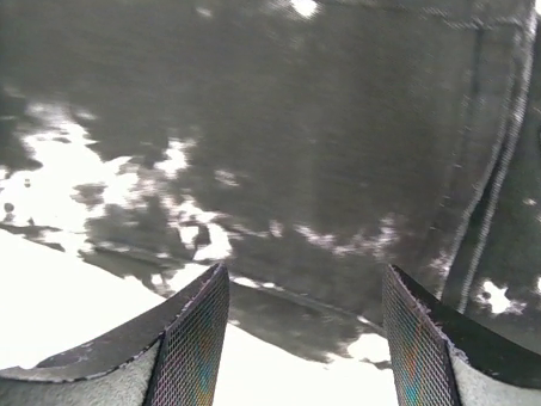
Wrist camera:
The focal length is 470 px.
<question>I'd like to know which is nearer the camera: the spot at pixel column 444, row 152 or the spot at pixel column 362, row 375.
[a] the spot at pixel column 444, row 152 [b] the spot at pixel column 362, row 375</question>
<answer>[a]</answer>
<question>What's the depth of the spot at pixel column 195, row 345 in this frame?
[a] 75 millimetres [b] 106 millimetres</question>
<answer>[b]</answer>
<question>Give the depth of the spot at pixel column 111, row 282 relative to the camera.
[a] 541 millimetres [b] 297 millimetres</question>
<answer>[b]</answer>
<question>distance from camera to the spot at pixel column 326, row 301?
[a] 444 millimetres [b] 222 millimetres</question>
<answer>[b]</answer>
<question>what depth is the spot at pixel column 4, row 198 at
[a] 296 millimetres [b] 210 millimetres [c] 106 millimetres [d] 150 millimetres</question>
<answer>[a]</answer>
